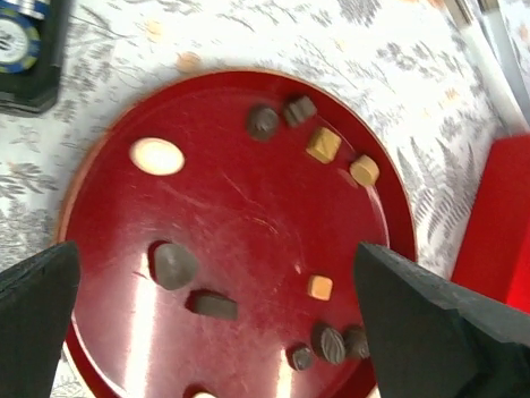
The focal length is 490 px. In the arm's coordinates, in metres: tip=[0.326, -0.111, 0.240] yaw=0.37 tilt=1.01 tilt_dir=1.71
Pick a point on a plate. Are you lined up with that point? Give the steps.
Plate: at (270, 212)
Spot straight below the gripper: (113, 246)
Offset right in the picture: about 0.126 m
Offset up in the picture: about 0.028 m
Picture right, in the arm's axes = (cos(yaw), sin(yaw)) = (cos(0.37), sin(0.37)) = (0.932, 0.362)
Picture up, in the arm's axes = (-sin(yaw), cos(yaw)) = (-0.362, 0.932)
Move = offset right * picture right + offset up * picture up = 0.126 * (0.932, 0.362) + 0.028 * (-0.362, 0.932) = (0.107, 0.072) m
New position = tip + move = (0.326, -0.111) + (0.107, 0.072) = (0.433, -0.039) m
Length of the move = sqrt(0.107^2 + 0.072^2) = 0.129 m
Lined up (within 0.02 m)? 0.129 >= 0.02, so no
